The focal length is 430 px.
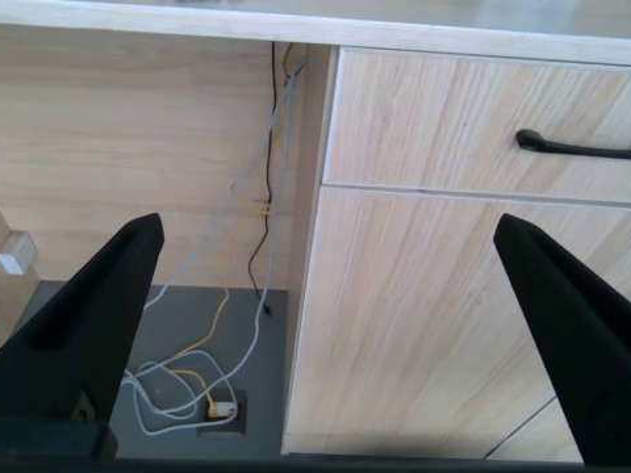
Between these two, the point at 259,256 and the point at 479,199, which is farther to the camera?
the point at 259,256

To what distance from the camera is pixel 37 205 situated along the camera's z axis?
1061mm

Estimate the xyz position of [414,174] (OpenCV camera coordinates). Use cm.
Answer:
(8.1, -4.9, 35.9)

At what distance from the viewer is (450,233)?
0.412 m

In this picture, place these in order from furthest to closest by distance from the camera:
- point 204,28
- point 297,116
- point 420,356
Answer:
1. point 297,116
2. point 420,356
3. point 204,28

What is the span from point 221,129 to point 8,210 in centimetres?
61.3

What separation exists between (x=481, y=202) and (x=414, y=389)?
0.395 metres

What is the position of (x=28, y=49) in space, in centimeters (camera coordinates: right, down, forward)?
(-52.2, -34.2, 79.3)

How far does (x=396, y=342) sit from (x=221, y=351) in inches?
27.45

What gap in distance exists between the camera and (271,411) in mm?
1066

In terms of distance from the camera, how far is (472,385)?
26.45 inches

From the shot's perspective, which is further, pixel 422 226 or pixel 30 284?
pixel 30 284

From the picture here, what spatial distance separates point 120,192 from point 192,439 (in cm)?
60.8

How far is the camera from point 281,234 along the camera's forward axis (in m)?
1.123

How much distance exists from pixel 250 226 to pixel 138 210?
27.8 centimetres

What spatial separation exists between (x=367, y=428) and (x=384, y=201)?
1.901 feet

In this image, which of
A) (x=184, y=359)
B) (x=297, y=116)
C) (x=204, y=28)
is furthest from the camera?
(x=184, y=359)

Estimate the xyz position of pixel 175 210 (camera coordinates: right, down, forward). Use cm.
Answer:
(-34.0, -6.0, 107.1)

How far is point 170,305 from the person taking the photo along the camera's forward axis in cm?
121.8

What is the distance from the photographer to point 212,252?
1.176 m

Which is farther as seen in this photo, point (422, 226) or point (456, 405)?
point (456, 405)

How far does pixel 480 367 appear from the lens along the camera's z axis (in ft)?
2.049

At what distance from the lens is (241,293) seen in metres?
1.260
